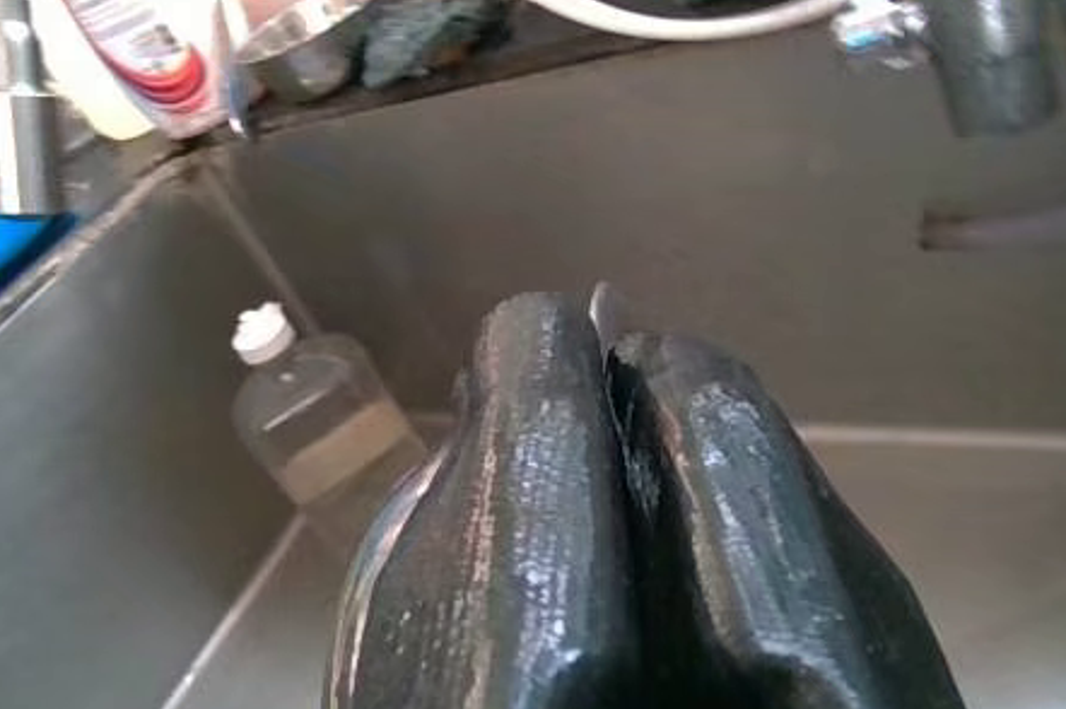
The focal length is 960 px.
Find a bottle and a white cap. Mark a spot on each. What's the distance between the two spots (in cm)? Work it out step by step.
Bottle: pixel (314, 411), depth: about 49.2 cm
White cap: pixel (266, 331), depth: about 47.2 cm
Difference across the image: about 4.5 cm
Depth difference = 49.2 - 47.2 = 2.0 cm
Straight-line distance = sqrt(difference across the image^2 + depth difference^2) = sqrt(4.5^2 + 2.0^2) = 4.9 cm
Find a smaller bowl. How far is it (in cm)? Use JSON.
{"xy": [302, 54], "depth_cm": 48.1}
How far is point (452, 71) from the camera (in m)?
0.440
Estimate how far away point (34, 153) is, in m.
0.253
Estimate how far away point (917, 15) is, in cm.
21.0
